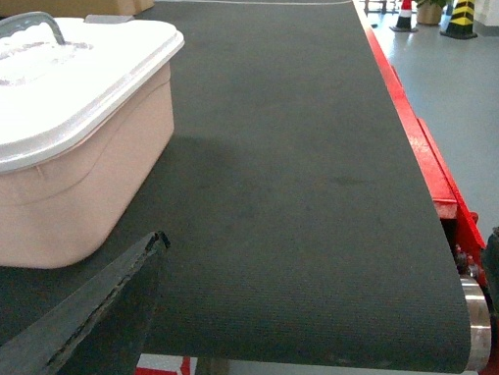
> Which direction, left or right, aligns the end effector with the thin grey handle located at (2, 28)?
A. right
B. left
B. left
